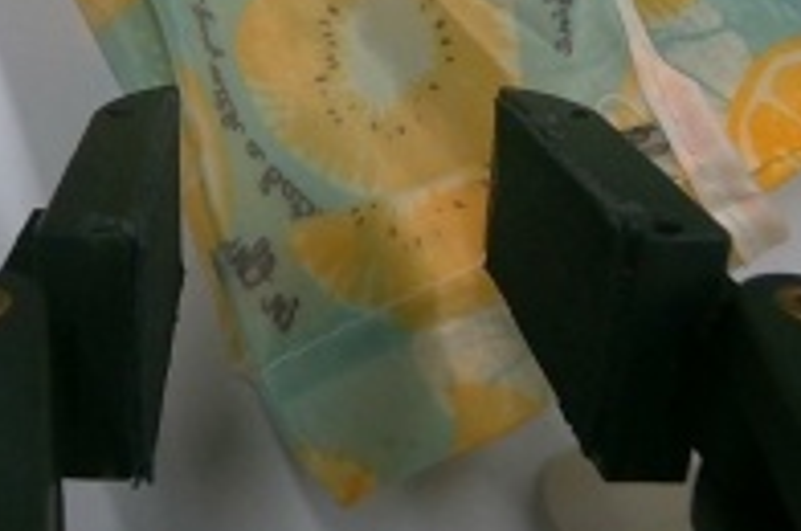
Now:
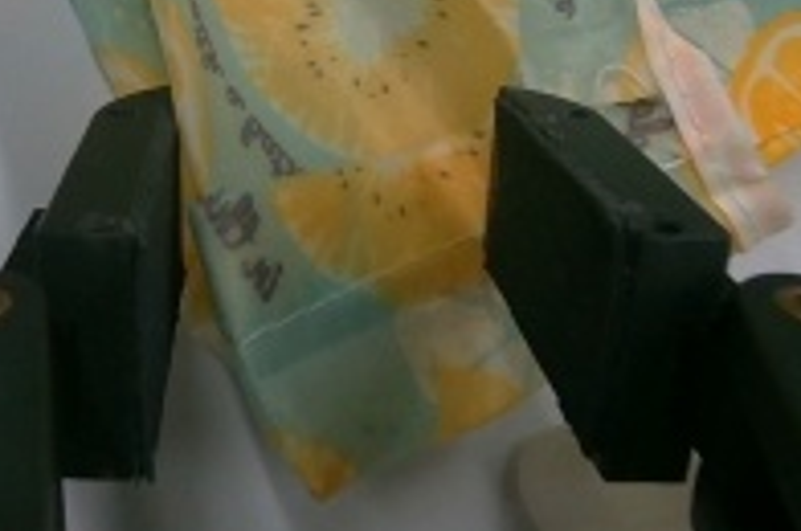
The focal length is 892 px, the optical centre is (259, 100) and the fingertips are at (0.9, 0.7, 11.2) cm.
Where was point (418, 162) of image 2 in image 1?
[432, 195]
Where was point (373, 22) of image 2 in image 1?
[387, 70]
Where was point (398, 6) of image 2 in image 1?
[408, 54]
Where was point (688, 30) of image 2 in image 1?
[685, 64]
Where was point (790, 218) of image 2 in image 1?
[787, 232]
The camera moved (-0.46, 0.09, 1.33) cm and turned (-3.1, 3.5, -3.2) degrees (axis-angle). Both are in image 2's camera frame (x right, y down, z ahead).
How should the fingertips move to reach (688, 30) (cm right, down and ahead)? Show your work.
In image 1: (685, 64)
Lens distortion: small
Corrected for the turn = (685, 64) rotated by (3.1, -3.5, 3.2) degrees = (624, 39)
Disparity in x = 624 - 688 = -64 px
Pixels from centre = 624 - 259 = 365 px
Depth = (focal length × move right - pixels from centre × move ahead) / disparity = (892 × (-0.46) - 365 × 1.33) / (-64) = (-410.32 - 485.45) / (-64) = -895.77 / (-64) = 14.0 cm
Right of the camera = (x - centre x) × depth / focal length = (688 - 259) × 14.0 / 892 = 6.7 cm
Down from the camera = (y - centre y) × depth / focal length = (30 - 100) × 14.0 / 892 = -1.1 cm
From the fingertips = (right, down, depth) - fingertips = (6.7, -1.1, 14.0) - (0.9, 0.7, 11.2) = (5.8, -1.8, 2.8) cm
Between the fingers? no
